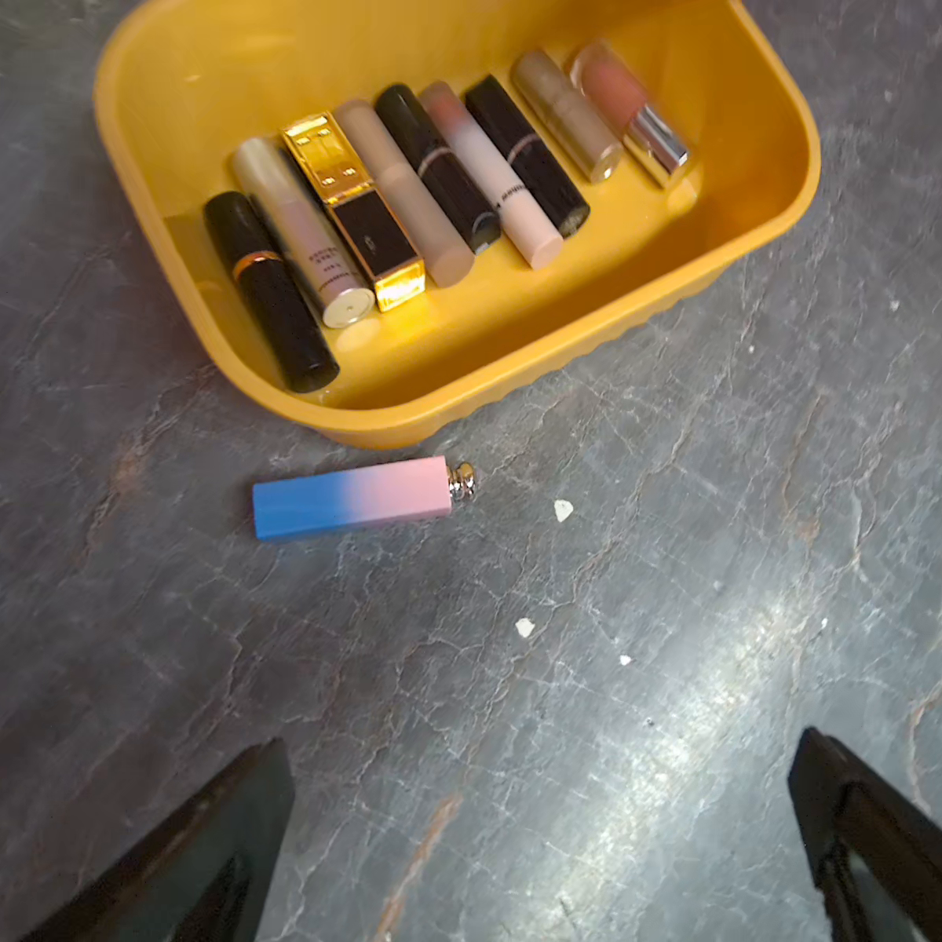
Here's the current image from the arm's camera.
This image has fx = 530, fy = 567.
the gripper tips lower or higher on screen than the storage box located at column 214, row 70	lower
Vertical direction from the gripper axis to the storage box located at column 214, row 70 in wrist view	up
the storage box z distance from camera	196 millimeters
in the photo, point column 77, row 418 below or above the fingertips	above
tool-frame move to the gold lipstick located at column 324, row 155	90 millimeters to the left, then 97 millimeters up, then 190 millimeters forward
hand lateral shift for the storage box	121 millimeters to the left
